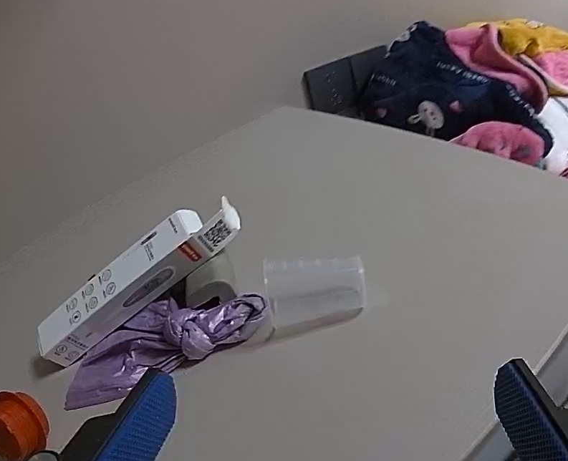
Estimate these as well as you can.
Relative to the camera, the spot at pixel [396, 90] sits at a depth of 60.6 centimeters.
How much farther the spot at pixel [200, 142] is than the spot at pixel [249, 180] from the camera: 12.9 centimeters.
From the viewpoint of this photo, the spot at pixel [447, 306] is 24.3 centimeters away.
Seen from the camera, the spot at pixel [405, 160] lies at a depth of 40.0 centimeters.
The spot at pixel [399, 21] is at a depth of 69.3 centimeters.
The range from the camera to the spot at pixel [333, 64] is 64.5 centimeters.
